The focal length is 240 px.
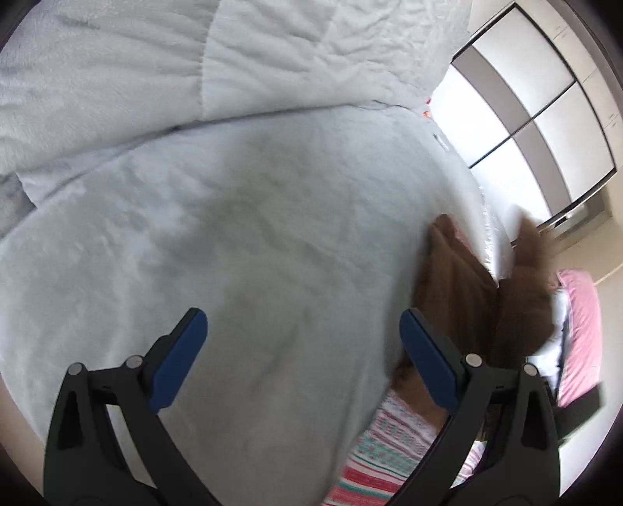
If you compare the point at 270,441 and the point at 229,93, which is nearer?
the point at 270,441

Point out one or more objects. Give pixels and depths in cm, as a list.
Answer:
- pale grey blanket (253,241): 20.7 cm
- grey quilt (234,58): 15.3 cm

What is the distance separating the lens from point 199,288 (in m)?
0.164

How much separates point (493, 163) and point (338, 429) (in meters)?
2.336

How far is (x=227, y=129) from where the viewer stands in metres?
0.213

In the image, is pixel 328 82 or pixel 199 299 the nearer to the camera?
pixel 199 299

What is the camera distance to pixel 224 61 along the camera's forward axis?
14.8cm

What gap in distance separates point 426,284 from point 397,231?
3.75 inches

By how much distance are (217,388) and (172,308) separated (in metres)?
0.066

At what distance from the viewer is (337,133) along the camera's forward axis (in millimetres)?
349

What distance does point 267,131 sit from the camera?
9.88 inches

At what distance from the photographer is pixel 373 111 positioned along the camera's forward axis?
0.503m

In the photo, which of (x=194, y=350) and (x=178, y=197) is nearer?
(x=194, y=350)

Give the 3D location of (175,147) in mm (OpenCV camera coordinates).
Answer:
(-112, -87, 173)

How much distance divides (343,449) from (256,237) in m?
0.216

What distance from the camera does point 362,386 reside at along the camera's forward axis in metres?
0.206

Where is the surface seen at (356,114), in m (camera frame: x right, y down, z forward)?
(0.105, -0.269, 0.424)

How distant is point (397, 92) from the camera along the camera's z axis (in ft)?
1.807
